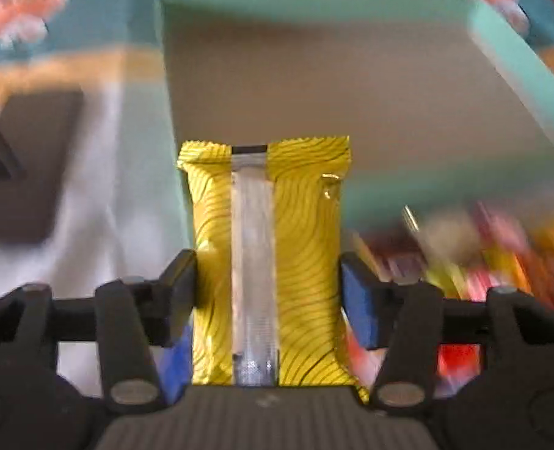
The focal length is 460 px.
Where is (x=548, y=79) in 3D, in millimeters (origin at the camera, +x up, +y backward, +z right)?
(138, -389, 281)

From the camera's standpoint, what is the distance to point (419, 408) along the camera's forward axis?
6.2 cm

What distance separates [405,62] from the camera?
43.7 centimetres

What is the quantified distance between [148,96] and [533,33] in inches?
20.65

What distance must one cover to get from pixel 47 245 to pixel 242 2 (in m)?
0.281

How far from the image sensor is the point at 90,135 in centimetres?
33.2

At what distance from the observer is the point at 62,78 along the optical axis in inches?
14.35

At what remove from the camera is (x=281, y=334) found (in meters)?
0.129

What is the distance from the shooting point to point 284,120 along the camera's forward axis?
37.0 cm

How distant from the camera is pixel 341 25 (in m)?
0.439

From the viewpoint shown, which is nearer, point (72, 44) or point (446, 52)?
point (72, 44)

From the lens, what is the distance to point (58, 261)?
27.5cm

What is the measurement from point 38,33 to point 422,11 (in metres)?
0.422

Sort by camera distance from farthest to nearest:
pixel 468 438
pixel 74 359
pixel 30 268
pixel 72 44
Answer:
1. pixel 72 44
2. pixel 30 268
3. pixel 74 359
4. pixel 468 438

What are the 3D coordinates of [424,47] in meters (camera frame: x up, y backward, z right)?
(0.192, -0.457, 0.166)

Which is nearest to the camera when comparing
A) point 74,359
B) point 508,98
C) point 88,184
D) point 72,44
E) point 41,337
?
point 41,337

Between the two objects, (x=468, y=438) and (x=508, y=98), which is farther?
(x=508, y=98)

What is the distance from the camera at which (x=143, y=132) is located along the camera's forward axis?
34.2cm

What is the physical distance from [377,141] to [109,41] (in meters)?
0.274

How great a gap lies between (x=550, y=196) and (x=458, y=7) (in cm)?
24.5

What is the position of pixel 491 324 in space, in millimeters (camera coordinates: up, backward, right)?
(-22, -85, 44)

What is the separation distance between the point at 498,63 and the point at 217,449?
1.716 feet
